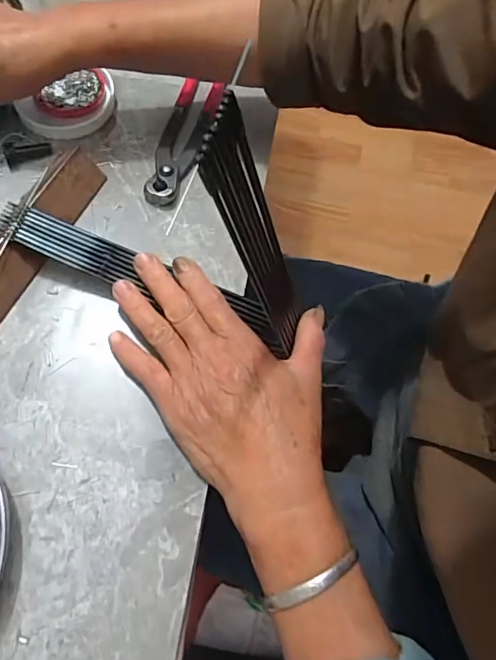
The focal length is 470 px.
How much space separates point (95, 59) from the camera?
1.005ft

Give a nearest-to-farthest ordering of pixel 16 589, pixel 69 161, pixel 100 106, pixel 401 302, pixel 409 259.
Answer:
pixel 16 589 < pixel 69 161 < pixel 100 106 < pixel 401 302 < pixel 409 259

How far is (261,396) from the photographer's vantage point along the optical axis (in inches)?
11.59

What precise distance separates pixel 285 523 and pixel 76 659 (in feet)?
0.432

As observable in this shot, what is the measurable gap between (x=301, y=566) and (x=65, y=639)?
133 millimetres

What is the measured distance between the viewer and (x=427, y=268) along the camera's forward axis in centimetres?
136.9

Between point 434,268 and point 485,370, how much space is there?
113.9cm

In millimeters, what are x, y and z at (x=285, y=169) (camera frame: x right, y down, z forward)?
(108, -483, 1363)

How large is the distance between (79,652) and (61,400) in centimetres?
13.2

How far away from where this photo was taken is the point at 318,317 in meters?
0.347

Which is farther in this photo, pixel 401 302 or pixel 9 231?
pixel 401 302

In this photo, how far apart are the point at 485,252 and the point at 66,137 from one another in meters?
0.326

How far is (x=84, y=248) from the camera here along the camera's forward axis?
32.5 cm

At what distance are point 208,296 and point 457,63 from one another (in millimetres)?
195

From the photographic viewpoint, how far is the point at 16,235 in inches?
12.14

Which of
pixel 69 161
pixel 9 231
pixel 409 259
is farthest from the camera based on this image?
pixel 409 259

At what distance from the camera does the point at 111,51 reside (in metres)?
0.304

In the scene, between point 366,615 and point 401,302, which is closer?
point 366,615

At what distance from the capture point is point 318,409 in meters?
0.313

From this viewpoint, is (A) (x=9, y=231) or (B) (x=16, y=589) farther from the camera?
(A) (x=9, y=231)

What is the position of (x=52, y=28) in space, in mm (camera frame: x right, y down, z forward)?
(-137, -212, 285)

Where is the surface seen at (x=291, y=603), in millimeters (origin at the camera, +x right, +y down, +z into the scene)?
(19, 134, 274)

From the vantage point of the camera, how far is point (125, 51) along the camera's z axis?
12.07 inches
